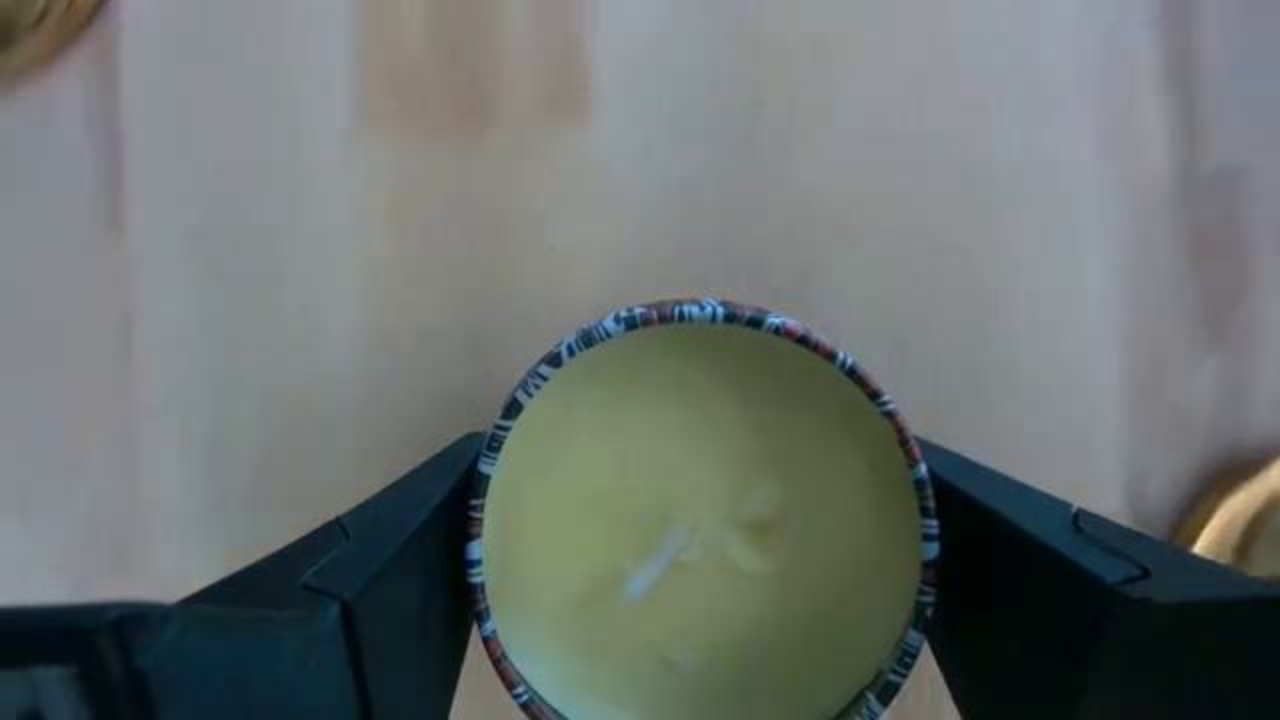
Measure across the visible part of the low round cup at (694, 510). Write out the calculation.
Actual span ≈ 5.9 cm
Edges: (475, 510), (933, 510)
Apparent span = 933 - 475 = 458 px
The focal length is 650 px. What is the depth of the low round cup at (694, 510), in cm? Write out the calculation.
Depth = focal length · actual span / apparent span = 650 · 5.9 / 458 = 8.4 cm
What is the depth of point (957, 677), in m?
0.085
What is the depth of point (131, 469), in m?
0.113
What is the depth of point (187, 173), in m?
0.113
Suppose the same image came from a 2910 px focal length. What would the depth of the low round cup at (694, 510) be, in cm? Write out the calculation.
Depth = focal length · actual span / apparent span = 2910 · 5.9 / 458 = 37.5 cm
